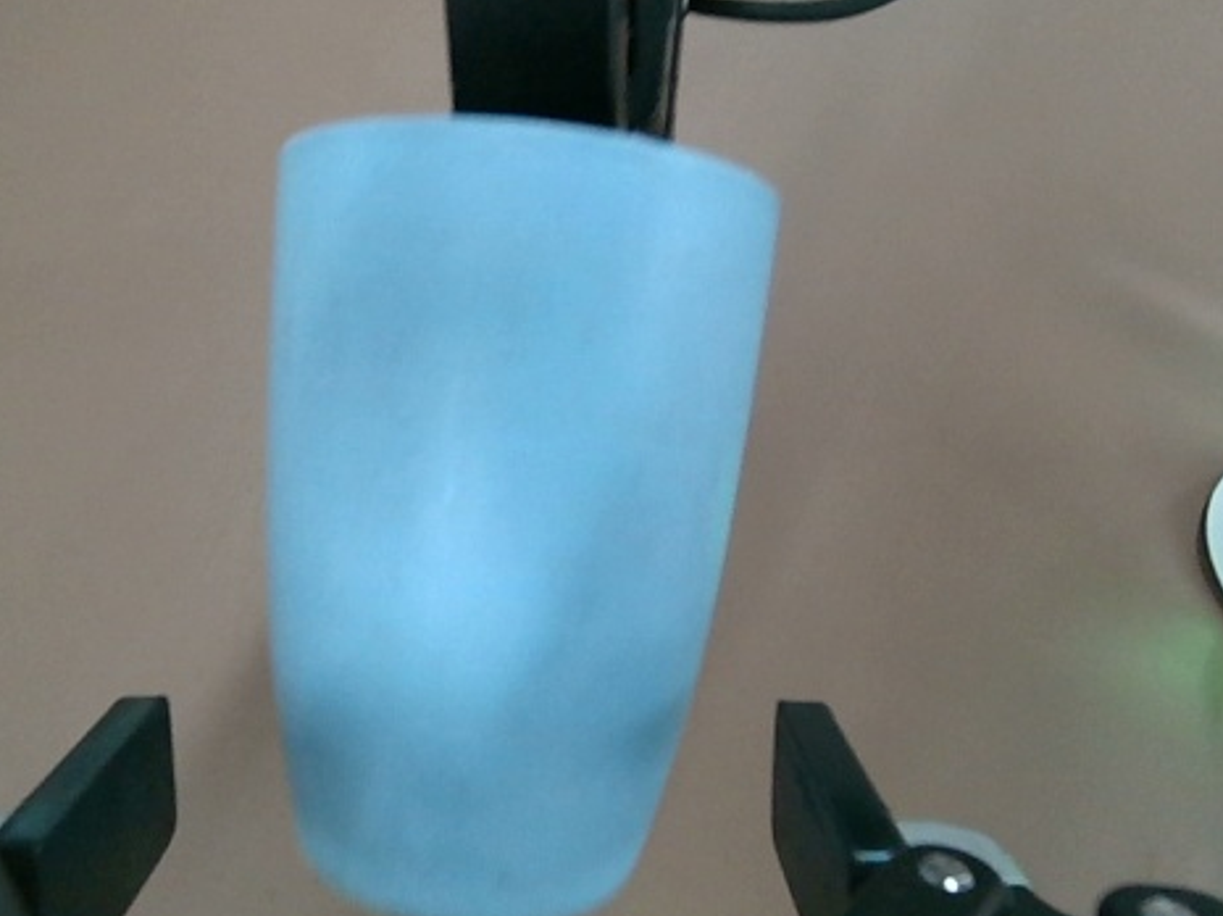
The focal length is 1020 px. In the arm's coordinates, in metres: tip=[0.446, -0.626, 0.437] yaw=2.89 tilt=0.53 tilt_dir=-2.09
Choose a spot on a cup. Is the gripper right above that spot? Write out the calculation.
Cup: at (503, 575)
Going straight down, the gripper lands at: (472, 763)
Offset right in the image ~ 0.003 m
Offset up in the image ~ 0.027 m
Image right, in the arm's axes = (cos(yaw), sin(yaw)) = (cos(2.89), sin(2.89)) = (-0.969, 0.249)
Image up, in the arm's axes = (-sin(yaw), cos(yaw)) = (-0.249, -0.969)
Move = offset right * image right + offset up * image up = 0.003 * (-0.969, 0.249) + 0.027 * (-0.249, -0.969) = (-0.010, -0.025) m
Target = tip + move = (0.446, -0.626) + (-0.010, -0.025) = (0.436, -0.651) m
Distance to move = sqrt((-0.010)**2 + (-0.025)**2) = 0.027 m
Lined up (within 0.02 m)? 0.027 >= 0.02, so no
